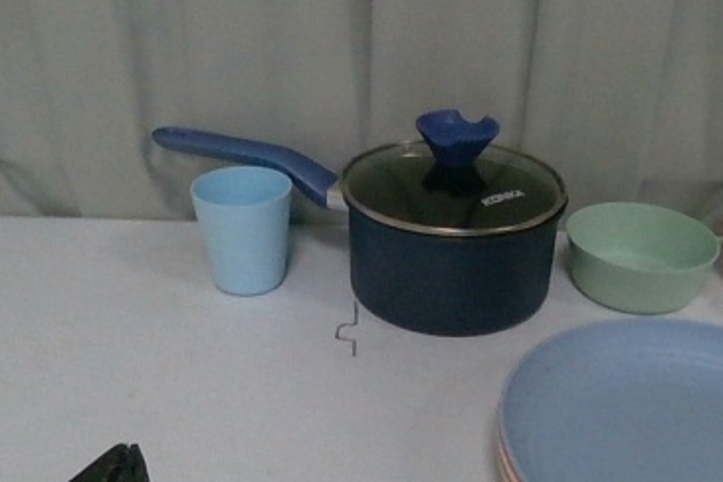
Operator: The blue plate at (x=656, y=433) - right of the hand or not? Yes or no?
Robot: Yes.
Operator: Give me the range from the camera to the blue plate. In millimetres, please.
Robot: 474 millimetres.
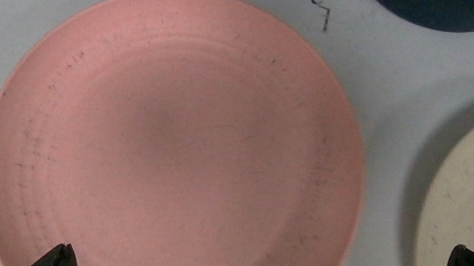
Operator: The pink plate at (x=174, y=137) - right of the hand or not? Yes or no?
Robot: No.
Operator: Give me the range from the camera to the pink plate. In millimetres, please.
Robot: 297 millimetres.
